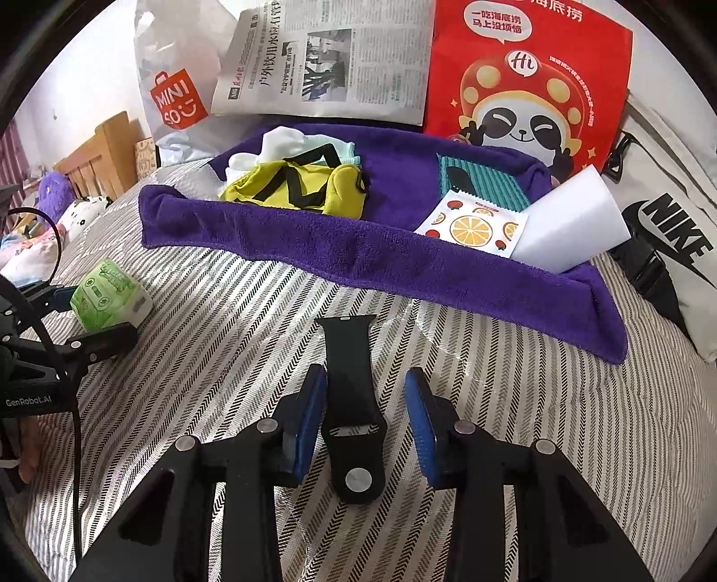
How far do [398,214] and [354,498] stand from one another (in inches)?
7.43

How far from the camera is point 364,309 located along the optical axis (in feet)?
0.498

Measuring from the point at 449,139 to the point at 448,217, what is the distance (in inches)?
6.03

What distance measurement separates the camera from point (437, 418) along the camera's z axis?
83mm

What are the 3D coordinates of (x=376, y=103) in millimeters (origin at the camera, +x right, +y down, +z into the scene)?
(14, -237, 263)

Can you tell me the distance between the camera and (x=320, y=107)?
0.909 feet

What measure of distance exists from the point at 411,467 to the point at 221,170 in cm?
29.6

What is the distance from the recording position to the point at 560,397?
11.5cm

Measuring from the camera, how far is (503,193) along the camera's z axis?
0.208m

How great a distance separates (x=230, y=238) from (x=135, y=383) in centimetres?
11.7

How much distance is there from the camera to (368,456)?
0.101 metres

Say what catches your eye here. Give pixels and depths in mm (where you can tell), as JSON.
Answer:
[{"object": "black watch strap", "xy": [352, 394], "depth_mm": 120}, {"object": "fruit-print sachet", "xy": [473, 228], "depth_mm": 168}, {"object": "purple towel", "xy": [359, 255], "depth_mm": 149}, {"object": "grey Nike bag", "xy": [672, 233]}, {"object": "teal cloth", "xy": [484, 184], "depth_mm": 218}, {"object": "wooden headboard", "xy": [103, 152]}]

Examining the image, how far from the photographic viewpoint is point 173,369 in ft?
0.403

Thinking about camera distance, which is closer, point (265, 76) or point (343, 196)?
point (343, 196)

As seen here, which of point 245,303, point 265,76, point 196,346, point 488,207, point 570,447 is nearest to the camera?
point 570,447

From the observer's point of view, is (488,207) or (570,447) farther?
(488,207)

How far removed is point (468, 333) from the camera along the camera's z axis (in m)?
0.142

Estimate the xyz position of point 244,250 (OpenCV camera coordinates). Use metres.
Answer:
(-0.081, -0.036, 0.171)
